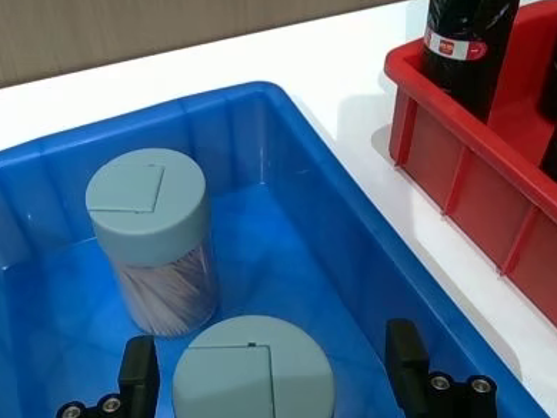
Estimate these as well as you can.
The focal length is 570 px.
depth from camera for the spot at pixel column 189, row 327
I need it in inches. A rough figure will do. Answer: 10
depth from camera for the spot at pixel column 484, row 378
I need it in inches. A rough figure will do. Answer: 6
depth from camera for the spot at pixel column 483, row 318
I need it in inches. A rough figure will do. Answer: 11
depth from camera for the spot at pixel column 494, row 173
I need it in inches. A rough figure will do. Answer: 11
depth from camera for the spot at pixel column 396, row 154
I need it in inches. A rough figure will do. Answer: 14
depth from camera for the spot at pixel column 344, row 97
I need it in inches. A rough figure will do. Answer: 16
